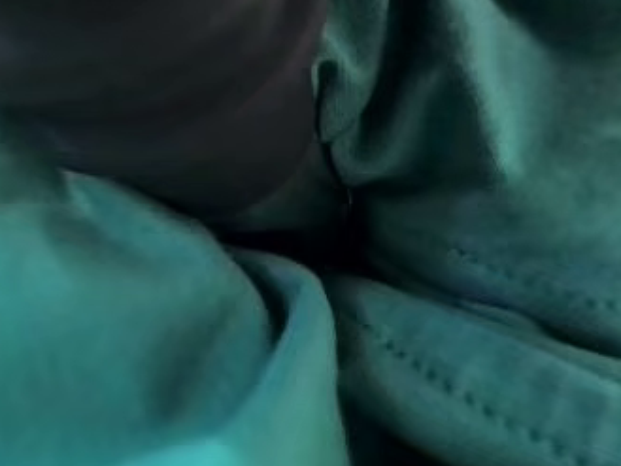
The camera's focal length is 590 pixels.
Q: What distance is the spot at (85, 21) from the camera at? Report lengths in centimetres.
A: Close to 7.5 centimeters.
Q: How far is the spot at (85, 21) away from the spot at (199, 449)? Report lengths in centimetres.
A: 5.9 centimeters
Q: How far off is the spot at (72, 108) from whoever took this picture? Report lengths in centimetres.
A: 8.6 centimeters, roughly.
Q: For this image, determine the depth of the spot at (187, 55). Report lengths in centimetres.
A: Close to 8.0 centimeters.
